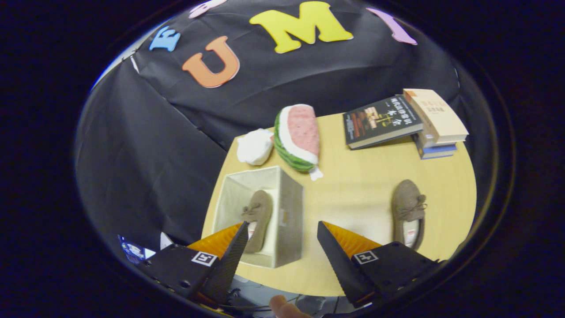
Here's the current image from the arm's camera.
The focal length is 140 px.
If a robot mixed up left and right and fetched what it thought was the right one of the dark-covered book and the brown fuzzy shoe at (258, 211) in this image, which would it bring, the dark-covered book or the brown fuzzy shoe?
the brown fuzzy shoe
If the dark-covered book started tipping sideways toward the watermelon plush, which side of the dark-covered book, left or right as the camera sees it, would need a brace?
left
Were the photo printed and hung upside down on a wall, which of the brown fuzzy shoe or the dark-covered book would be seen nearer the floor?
the dark-covered book
